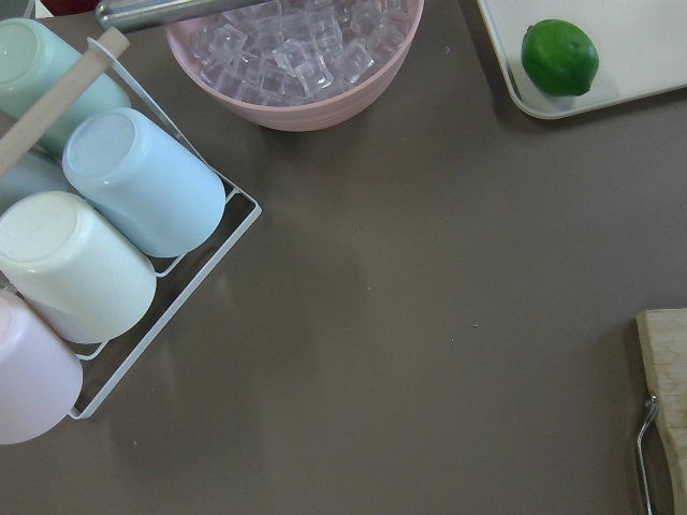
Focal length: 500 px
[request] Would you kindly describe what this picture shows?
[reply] The picture shows a brownish-grey surface viewed from above, with pastel cups upside down on a rack, a pink bowl of clear cubes, a green lime on a pale tray and part of a wooden board with a metal handle.
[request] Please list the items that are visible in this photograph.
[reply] Cups on a rack, a wooden handle, a bowl of ice cubes, a metal object, a green lime, a pale tray and a wooden board.
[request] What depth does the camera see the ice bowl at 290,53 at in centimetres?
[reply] 38.8 cm.
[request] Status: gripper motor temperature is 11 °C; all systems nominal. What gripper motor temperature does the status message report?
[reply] 11 °C
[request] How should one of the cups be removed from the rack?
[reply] Grip it gently around its sides and lift it straight up.
